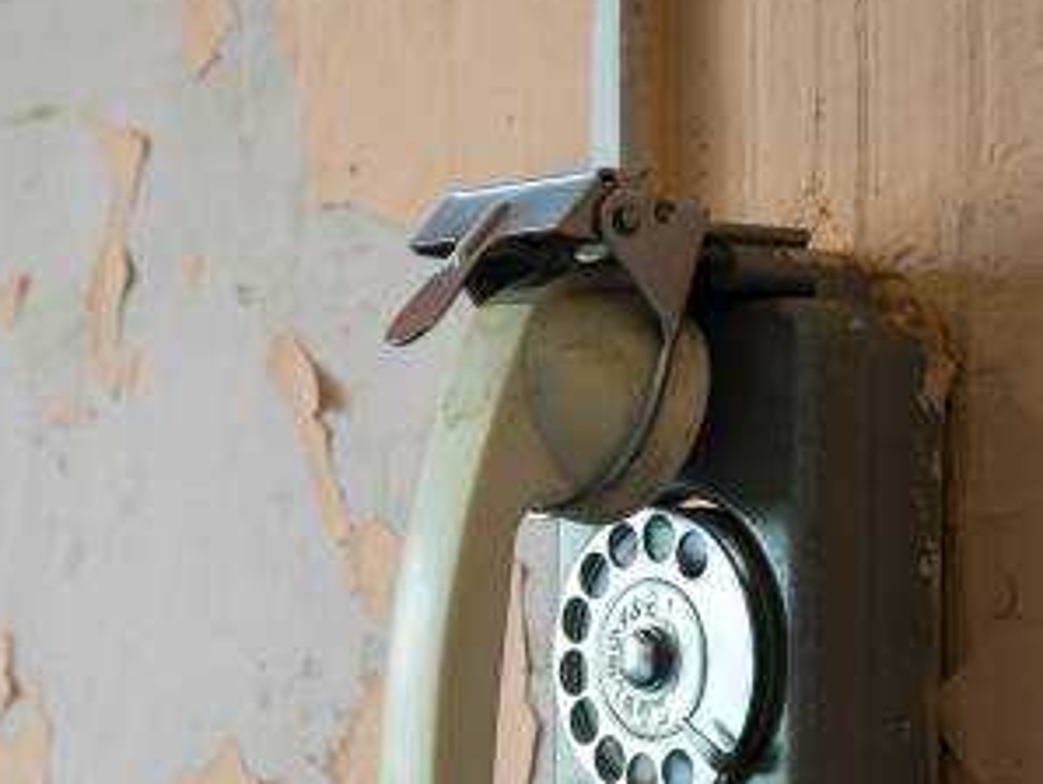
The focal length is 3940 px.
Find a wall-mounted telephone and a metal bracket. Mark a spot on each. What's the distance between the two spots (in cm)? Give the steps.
Wall-mounted telephone: at (670, 698), depth ≈ 97.8 cm
Metal bracket: at (568, 243), depth ≈ 94.7 cm
Difference across the image ≈ 11.3 cm
Depth difference = 97.8 - 94.7 = 3.1 cm
Distance = sqrt(difference across the image^2 + depth difference^2) = sqrt(11.3^2 + 3.1^2) = 11.7 cm
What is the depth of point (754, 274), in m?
0.963
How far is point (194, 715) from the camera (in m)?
1.171
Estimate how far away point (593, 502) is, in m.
0.962
